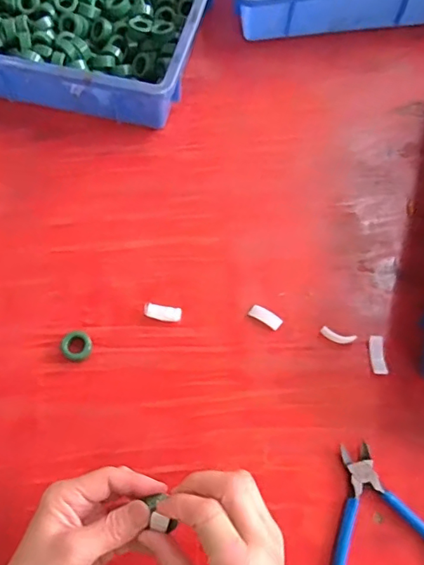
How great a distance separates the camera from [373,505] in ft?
1.477

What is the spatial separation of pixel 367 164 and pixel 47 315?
41.3 centimetres

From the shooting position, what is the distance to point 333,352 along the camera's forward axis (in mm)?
510

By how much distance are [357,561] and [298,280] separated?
0.892 ft

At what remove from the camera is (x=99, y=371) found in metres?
0.491

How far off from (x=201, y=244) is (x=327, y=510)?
301mm

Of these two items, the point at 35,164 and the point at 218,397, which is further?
the point at 35,164

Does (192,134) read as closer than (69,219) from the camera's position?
No

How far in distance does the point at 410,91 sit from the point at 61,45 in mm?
447

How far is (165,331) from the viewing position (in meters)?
0.513

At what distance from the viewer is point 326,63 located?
2.288 ft

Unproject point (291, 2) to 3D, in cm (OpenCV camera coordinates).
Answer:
(9.7, -34.9, 63.7)

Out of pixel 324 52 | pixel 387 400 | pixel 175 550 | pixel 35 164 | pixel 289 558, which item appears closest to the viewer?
pixel 175 550

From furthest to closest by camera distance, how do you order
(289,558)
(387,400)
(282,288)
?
(282,288) → (387,400) → (289,558)

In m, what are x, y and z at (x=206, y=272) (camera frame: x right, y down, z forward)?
(-0.007, -0.011, 0.549)

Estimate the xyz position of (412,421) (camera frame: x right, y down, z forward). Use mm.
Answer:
(193, 136, 489)

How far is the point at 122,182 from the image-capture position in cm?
59.6

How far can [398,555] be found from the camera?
43.7cm

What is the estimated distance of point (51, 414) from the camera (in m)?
0.471

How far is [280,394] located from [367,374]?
89mm

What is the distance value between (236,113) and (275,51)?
0.125 metres

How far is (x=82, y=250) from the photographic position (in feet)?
1.802

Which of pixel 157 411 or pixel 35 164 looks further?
pixel 35 164
